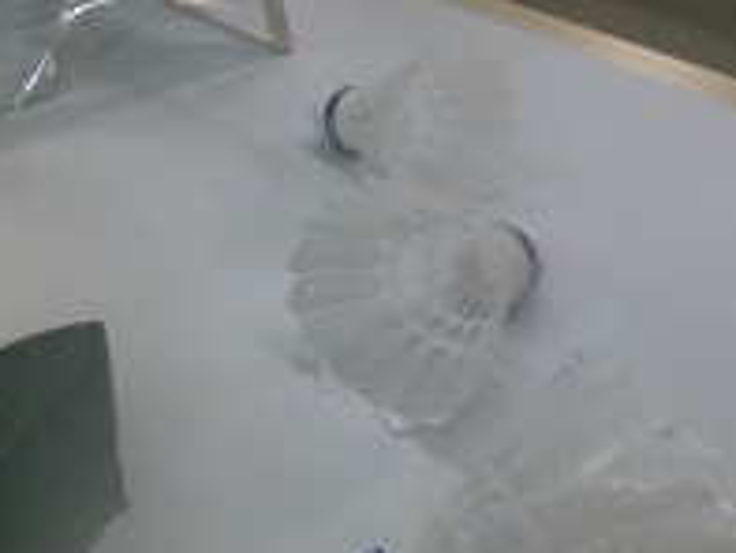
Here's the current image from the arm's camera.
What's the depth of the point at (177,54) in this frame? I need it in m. 0.408
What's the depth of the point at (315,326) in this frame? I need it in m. 0.231
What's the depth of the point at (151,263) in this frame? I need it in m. 0.264
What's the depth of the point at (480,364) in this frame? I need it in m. 0.229
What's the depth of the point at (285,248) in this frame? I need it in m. 0.274
